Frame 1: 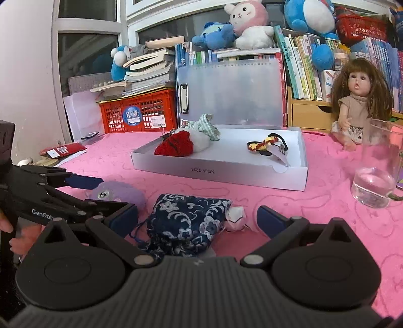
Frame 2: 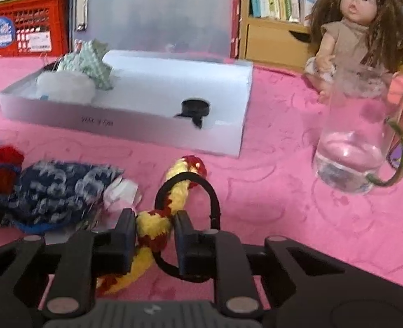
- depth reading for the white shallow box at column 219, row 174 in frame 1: 26 cm
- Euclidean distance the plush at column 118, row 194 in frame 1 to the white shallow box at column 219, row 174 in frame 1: 14 cm
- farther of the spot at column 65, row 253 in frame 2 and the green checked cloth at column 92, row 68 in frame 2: The green checked cloth at column 92, row 68 in frame 2
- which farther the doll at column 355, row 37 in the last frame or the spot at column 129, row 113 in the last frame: The doll at column 355, row 37 in the last frame
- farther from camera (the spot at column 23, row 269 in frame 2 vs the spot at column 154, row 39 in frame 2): The spot at column 154, row 39 in frame 2
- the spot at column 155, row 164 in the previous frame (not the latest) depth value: 31 cm
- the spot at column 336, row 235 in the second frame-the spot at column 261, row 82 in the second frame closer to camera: The spot at column 336, row 235 in the second frame
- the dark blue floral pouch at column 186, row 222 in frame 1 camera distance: 15 cm
